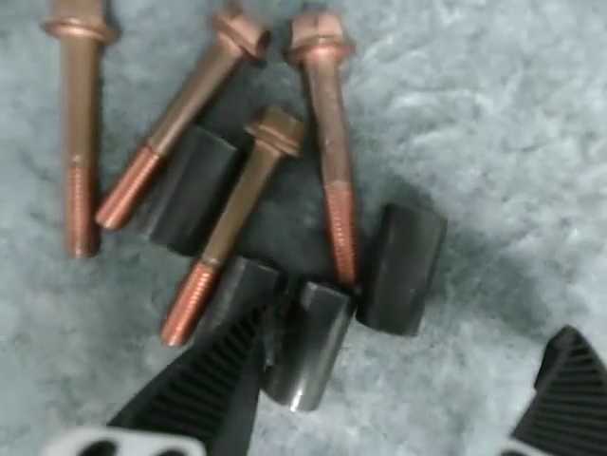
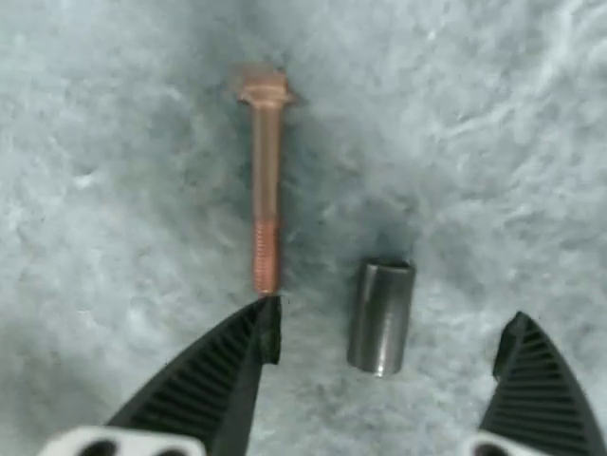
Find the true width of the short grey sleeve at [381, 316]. roughly 1.7 centimetres
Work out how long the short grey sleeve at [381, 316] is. roughly 3.4 centimetres
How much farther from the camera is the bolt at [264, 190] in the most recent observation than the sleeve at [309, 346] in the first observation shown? 2.2 centimetres
